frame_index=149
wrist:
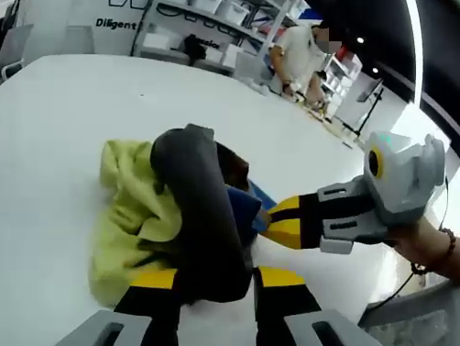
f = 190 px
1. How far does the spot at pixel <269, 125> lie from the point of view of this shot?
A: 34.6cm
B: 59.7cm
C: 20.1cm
B: 59.7cm
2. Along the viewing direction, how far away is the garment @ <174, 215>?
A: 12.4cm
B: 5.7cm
A: 12.4cm
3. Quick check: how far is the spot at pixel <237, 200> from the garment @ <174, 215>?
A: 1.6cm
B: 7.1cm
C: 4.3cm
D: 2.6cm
C: 4.3cm
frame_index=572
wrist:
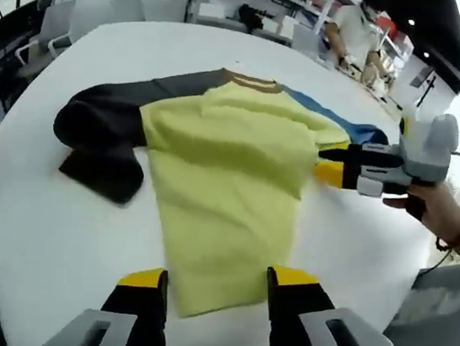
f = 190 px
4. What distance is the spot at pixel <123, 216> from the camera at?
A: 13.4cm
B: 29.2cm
A: 13.4cm
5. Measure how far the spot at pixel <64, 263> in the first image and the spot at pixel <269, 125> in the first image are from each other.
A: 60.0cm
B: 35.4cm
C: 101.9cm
A: 60.0cm
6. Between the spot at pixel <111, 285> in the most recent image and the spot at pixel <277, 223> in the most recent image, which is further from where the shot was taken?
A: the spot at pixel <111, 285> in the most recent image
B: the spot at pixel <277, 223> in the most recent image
B: the spot at pixel <277, 223> in the most recent image
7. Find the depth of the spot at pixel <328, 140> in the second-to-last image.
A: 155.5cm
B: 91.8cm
B: 91.8cm
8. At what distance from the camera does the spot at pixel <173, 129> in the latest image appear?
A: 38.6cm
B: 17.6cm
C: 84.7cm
B: 17.6cm
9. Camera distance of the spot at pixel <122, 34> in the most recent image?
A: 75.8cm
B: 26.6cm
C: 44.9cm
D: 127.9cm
C: 44.9cm
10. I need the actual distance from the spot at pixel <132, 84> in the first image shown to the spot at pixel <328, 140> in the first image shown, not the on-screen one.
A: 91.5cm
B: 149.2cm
A: 91.5cm
